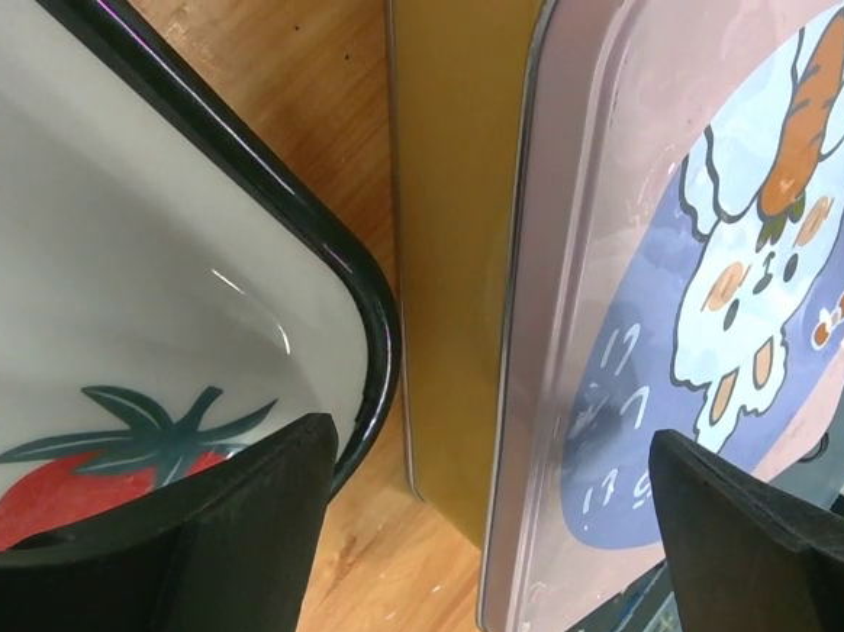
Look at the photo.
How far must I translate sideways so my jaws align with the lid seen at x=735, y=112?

Right by 46 mm.

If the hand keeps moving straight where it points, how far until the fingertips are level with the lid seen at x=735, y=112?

30 mm.

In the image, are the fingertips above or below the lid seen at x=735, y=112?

Below.

